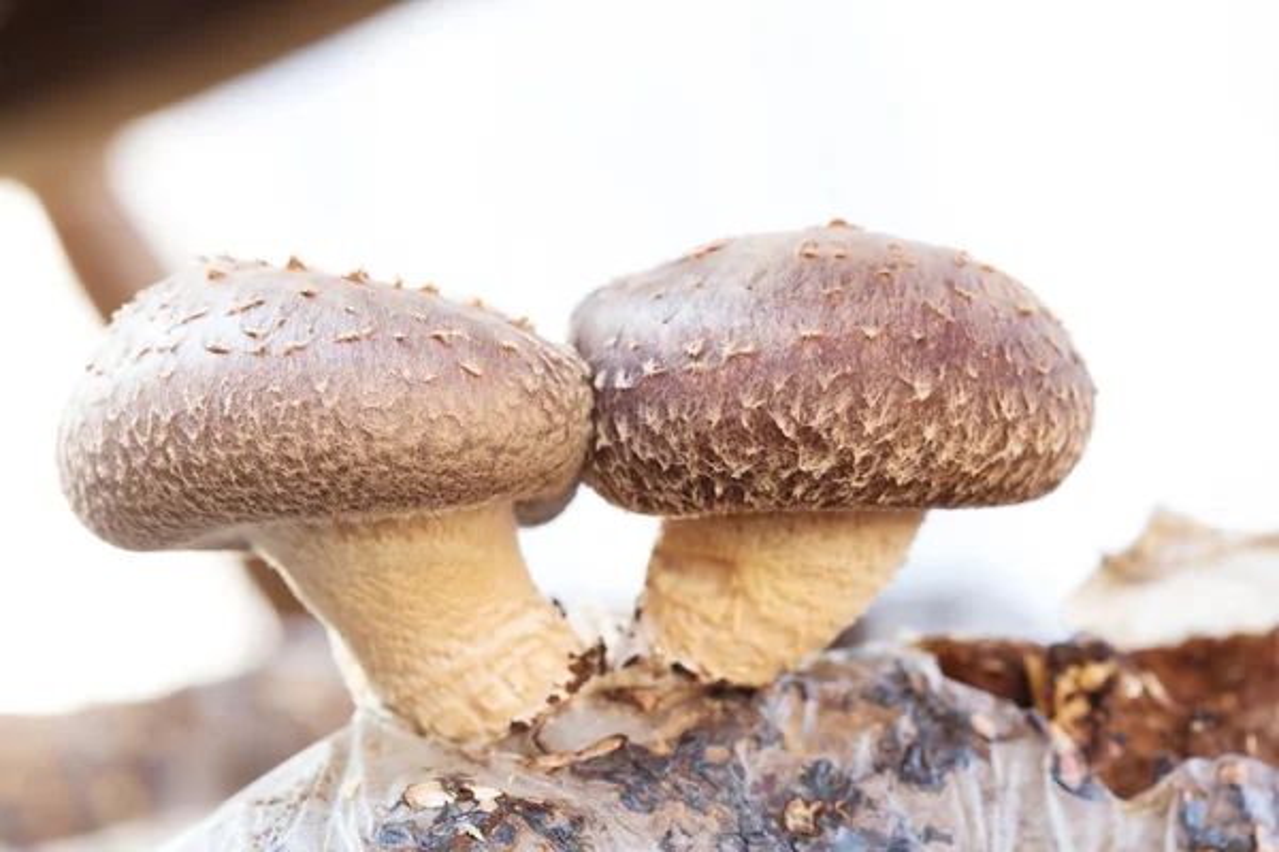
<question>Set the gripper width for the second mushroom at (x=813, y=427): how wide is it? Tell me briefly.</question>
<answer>The real width of the second mushroom at (x=813, y=427) is roughly 5.3 centimetres.</answer>
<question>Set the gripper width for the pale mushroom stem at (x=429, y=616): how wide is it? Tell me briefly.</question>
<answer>The real width of the pale mushroom stem at (x=429, y=616) is roughly 2.9 centimetres.</answer>
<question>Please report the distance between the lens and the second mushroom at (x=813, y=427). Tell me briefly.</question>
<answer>The second mushroom at (x=813, y=427) has a depth from the camera of 14.5 centimetres.</answer>
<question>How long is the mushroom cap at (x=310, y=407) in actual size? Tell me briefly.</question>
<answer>Judging from the image, the mushroom cap at (x=310, y=407) is about 5.4 centimetres long.</answer>
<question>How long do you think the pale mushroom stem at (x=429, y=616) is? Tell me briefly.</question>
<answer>Judging from the image, the pale mushroom stem at (x=429, y=616) is about 4.2 centimetres long.</answer>
